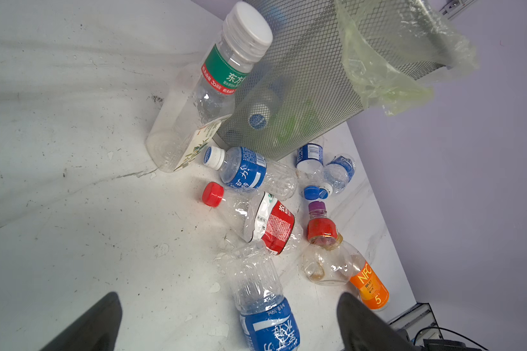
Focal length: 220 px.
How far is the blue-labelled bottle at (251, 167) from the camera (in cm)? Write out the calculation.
Physical size ~ 5.4 cm
Opposite edges: (246, 188), (255, 152)
Size in the image = sqrt((255 - 246)**2 + (188 - 152)**2) = 37 px
Distance from the camera = focal length * physical size / size in the image = 220 * 5.4 / 37 = 32.1 cm
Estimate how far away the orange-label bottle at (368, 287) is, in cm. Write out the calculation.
Physical size ~ 7.5 cm
Opposite edges: (358, 273), (382, 307)
Size in the image = sqrt((382 - 358)**2 + (307 - 273)**2) = 42 px
Distance from the camera = focal length * physical size / size in the image = 220 * 7.5 / 42 = 39.3 cm
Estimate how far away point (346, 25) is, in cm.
19.3
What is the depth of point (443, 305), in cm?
60.0
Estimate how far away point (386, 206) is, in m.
0.73
